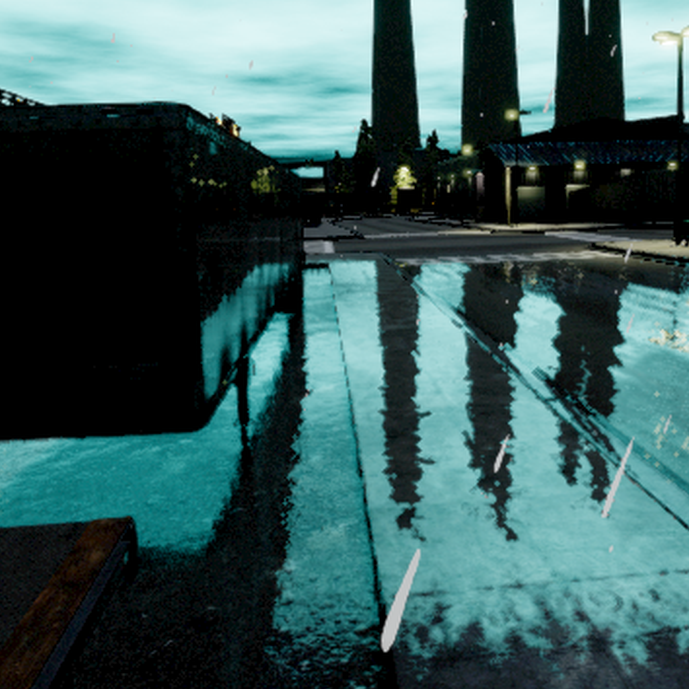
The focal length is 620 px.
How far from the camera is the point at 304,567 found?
5.80m

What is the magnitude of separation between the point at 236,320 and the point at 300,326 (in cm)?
870

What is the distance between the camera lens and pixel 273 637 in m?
4.96

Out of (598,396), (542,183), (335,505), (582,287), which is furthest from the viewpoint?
(542,183)

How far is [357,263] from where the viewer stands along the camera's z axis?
26.8 m

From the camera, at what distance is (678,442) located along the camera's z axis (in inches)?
292

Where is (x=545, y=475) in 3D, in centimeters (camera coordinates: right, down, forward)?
(197, 124, 617)

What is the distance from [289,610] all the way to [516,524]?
195 centimetres

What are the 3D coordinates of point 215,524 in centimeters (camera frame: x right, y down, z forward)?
(-127, 175, 662)

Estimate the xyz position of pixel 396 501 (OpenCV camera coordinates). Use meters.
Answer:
(0.48, 1.38, 5.86)

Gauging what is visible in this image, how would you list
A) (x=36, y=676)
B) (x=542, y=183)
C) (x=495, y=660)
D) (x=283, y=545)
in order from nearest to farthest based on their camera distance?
(x=36, y=676)
(x=495, y=660)
(x=283, y=545)
(x=542, y=183)

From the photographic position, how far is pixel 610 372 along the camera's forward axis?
10287mm

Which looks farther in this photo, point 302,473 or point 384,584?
point 302,473

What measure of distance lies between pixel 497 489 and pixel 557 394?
2.96 meters

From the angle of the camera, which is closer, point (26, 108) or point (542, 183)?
point (26, 108)

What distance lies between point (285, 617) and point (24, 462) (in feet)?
16.2

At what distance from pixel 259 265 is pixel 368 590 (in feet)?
18.4

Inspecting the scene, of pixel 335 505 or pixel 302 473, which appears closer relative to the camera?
pixel 335 505

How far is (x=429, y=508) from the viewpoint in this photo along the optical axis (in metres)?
5.68

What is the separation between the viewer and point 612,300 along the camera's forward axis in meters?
16.9

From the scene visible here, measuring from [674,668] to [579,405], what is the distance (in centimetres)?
515

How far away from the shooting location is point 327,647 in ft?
15.8

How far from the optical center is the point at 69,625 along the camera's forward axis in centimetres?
258
